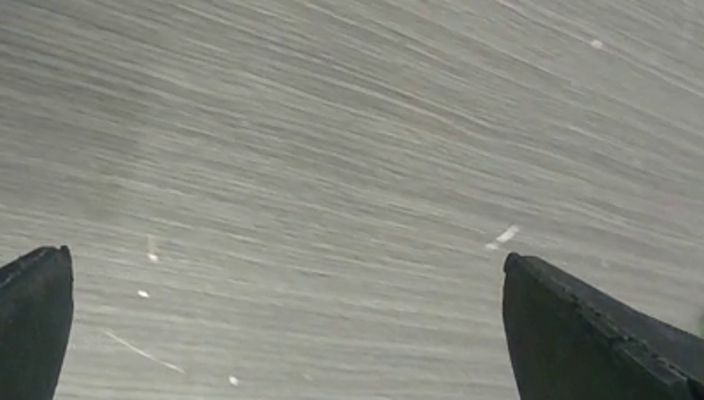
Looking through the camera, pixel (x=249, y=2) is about thirty centimetres away.
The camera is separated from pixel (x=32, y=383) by twelve centimetres.
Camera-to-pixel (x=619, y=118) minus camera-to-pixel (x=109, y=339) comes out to fifteen centimetres.
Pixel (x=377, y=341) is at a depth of thirty-six centimetres.
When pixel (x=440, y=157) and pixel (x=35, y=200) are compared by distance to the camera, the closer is pixel (x=35, y=200).
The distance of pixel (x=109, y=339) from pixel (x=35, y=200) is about six centimetres.
